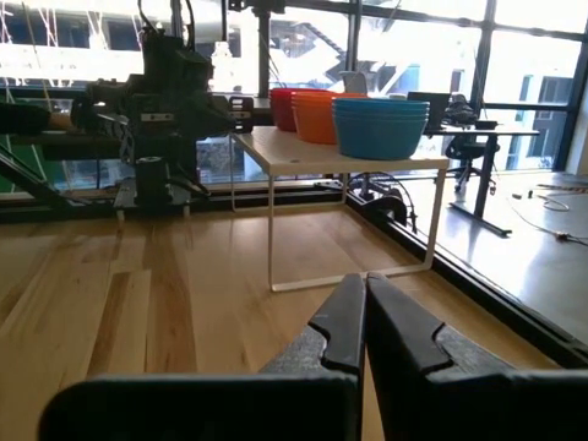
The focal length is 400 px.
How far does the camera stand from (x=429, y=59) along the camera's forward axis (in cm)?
350.2

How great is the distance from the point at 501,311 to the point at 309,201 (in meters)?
0.459

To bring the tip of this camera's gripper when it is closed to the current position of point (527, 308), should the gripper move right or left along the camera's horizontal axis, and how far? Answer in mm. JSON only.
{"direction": "right", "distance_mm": 238}

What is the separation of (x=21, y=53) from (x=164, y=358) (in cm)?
312.8

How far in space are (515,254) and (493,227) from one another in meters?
0.431

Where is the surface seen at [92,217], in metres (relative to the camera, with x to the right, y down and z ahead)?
(-0.338, -0.005, 0.713)

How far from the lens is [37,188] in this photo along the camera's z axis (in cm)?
67.7

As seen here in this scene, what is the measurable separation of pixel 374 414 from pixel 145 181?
0.559 meters

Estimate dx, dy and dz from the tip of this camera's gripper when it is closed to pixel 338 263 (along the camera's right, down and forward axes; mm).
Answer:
(43, 41, 451)

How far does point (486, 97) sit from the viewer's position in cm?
382.4

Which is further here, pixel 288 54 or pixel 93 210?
pixel 288 54

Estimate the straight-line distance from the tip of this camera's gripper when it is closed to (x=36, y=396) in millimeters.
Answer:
336

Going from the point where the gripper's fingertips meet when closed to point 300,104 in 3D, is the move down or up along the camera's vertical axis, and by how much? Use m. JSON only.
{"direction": "up", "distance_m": 0.182}

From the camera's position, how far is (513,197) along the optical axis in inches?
141.07

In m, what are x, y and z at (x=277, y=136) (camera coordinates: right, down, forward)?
(-0.024, -0.127, 0.619)

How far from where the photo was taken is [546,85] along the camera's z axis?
3.875 meters

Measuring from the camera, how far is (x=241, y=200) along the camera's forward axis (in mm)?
779

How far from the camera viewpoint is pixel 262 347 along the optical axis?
0.388 metres

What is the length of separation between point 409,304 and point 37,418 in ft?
1.100

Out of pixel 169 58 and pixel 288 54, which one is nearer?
pixel 169 58

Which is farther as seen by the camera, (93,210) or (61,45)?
(61,45)

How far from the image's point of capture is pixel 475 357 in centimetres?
6.2

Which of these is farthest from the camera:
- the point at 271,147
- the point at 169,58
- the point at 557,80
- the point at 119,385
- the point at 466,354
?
the point at 557,80

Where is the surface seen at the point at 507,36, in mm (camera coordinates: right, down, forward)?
(2009, -1736, 3635)

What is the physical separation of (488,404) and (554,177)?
517.4 cm

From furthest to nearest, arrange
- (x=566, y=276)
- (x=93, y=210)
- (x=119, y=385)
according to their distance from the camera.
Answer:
(x=566, y=276) > (x=93, y=210) > (x=119, y=385)

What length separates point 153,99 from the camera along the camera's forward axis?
0.610 meters
